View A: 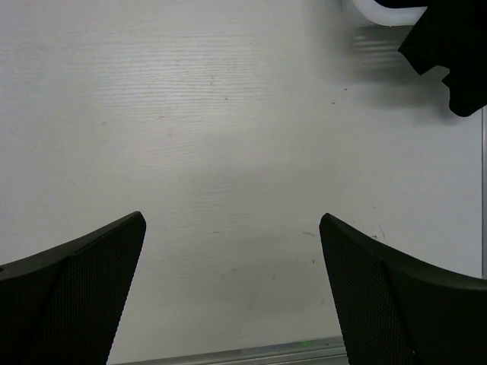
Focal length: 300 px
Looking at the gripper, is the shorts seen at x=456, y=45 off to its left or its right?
Relative to the end effector, the shorts seen at x=456, y=45 falls on the right.
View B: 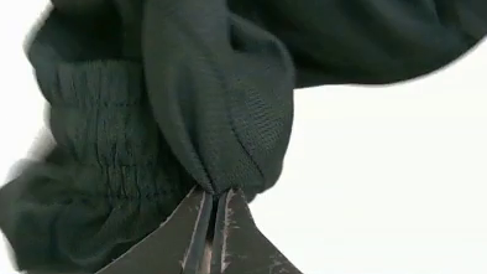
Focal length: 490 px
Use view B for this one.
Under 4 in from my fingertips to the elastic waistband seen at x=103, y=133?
Yes.
